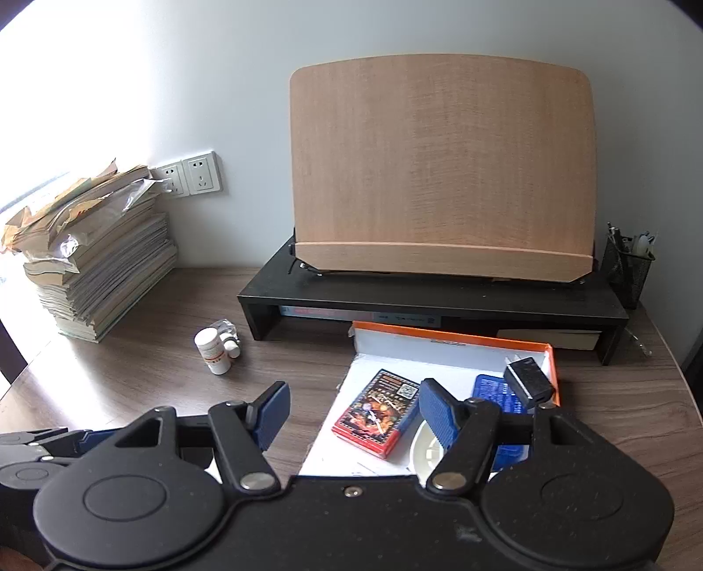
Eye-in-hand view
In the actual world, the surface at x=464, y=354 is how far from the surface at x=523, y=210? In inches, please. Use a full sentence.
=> The distance from the surface at x=464, y=354 to the surface at x=523, y=210 is 7.2 inches.
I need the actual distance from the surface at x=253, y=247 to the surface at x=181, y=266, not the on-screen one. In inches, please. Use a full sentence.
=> In the real scene, the surface at x=253, y=247 and the surface at x=181, y=266 are separated by 8.8 inches, point to point.
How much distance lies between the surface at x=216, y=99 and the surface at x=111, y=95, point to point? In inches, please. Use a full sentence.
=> The 3D distance between the surface at x=216, y=99 and the surface at x=111, y=95 comes to 13.4 inches.
